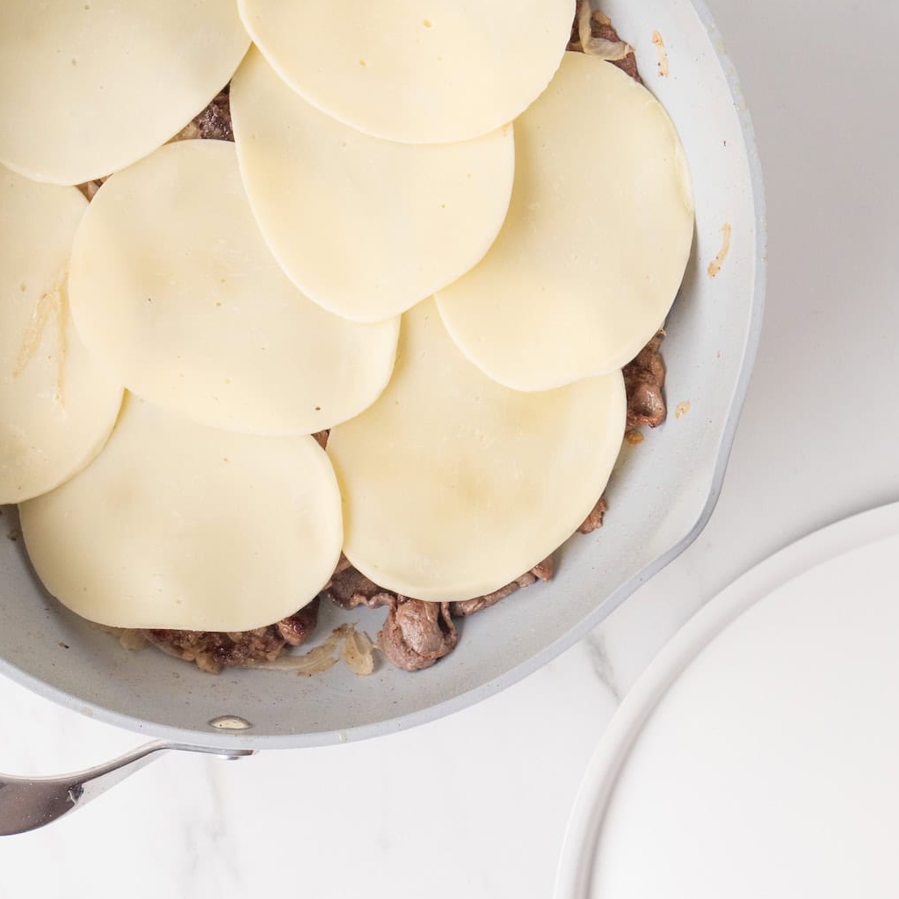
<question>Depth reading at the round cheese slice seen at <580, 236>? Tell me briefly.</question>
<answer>The camera is 42.7 centimetres from the round cheese slice seen at <580, 236>.</answer>
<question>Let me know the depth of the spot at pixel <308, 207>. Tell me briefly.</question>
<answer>About 42.3 centimetres.</answer>
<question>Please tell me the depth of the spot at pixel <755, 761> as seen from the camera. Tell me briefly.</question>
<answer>Looks like 46.9 centimetres.</answer>
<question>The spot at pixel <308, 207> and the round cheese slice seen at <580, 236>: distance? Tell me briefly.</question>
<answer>Approximately 8.1 centimetres.</answer>
